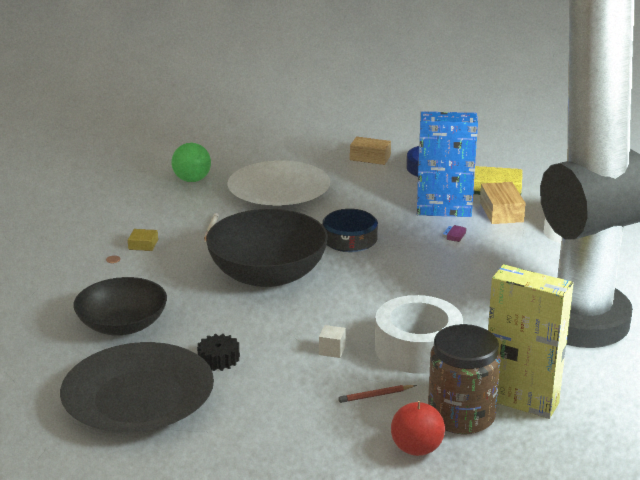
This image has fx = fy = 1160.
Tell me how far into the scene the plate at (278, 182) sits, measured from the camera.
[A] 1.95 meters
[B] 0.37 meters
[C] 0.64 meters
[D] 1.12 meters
[A]
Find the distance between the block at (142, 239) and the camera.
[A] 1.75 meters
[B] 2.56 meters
[A]
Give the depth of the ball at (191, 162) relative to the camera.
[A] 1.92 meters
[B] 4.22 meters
[A]
